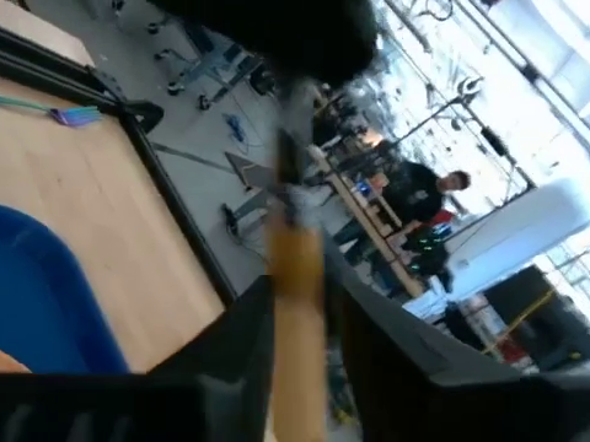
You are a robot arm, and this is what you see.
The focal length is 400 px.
(1) Which is more close to camera, the point at column 89, row 215 or the point at column 424, row 269?
Solution: The point at column 89, row 215
(2) what depth is the point at column 460, row 251 at
A rough figure will do.
Solution: Approx. 11 ft
(3) Say the depth of the point at column 492, row 195. A rough figure will do.
Solution: Approx. 11 ft
